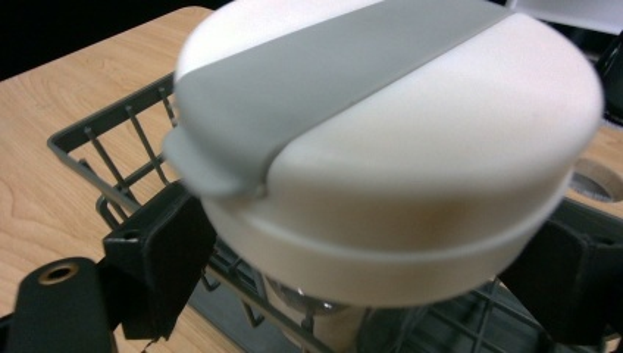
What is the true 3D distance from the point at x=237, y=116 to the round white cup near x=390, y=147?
0.020 m
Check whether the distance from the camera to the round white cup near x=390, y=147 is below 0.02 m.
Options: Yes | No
No
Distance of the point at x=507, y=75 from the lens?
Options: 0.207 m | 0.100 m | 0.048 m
0.048 m
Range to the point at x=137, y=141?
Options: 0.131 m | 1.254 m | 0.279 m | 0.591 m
0.279 m
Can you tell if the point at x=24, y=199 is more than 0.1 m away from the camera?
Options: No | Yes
Yes
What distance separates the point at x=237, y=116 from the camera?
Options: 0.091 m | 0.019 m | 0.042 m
0.042 m
